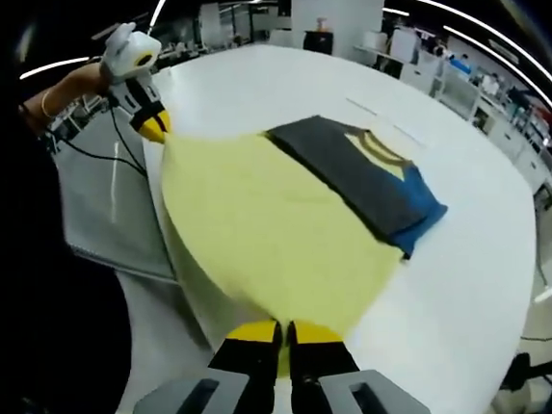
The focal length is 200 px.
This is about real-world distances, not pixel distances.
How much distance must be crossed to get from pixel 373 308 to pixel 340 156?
251mm

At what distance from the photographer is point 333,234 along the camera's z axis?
0.227 m

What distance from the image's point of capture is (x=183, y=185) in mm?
224

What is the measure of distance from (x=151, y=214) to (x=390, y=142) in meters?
0.501

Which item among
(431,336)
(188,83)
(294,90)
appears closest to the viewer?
(431,336)

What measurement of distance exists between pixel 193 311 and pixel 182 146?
215mm

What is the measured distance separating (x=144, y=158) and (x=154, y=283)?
12.38 inches

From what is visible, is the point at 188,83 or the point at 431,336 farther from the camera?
the point at 188,83

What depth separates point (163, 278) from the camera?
224 mm

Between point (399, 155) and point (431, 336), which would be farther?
point (399, 155)

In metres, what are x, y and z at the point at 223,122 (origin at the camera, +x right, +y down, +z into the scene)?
(-0.128, -0.206, 0.456)

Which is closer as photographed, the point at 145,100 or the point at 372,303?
the point at 372,303

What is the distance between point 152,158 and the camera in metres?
0.392

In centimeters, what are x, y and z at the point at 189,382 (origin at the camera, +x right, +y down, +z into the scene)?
(-2.8, 5.5, 4.2)

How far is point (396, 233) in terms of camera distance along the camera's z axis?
241 mm

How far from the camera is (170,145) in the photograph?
0.812 ft

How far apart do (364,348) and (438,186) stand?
1.099 ft

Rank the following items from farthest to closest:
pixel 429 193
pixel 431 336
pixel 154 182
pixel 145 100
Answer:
pixel 154 182, pixel 429 193, pixel 145 100, pixel 431 336

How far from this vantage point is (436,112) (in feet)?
1.855

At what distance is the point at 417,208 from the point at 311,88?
527 millimetres

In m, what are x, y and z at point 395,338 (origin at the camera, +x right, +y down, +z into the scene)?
(0.137, 0.147, 0.168)

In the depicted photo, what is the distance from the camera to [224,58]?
1110 millimetres

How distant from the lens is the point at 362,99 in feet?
1.784
